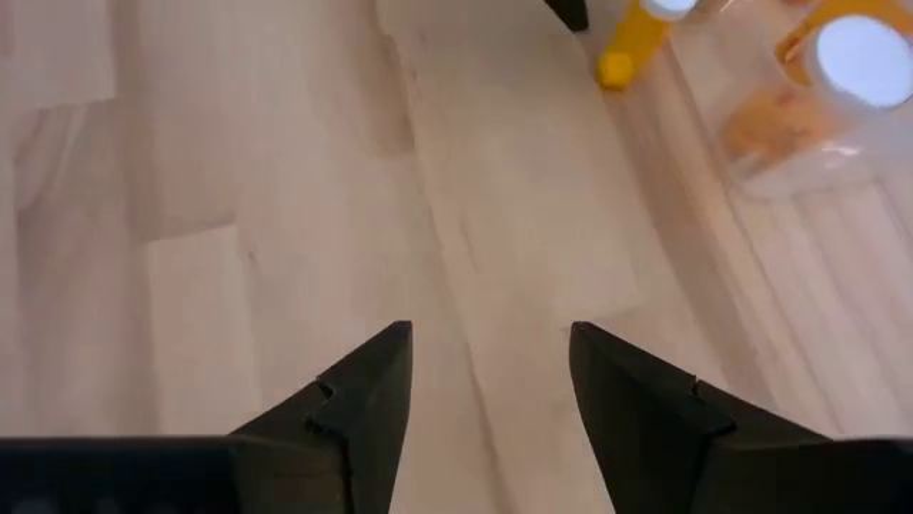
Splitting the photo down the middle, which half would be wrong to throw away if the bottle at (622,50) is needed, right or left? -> right
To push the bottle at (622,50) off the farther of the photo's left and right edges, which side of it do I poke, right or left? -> right
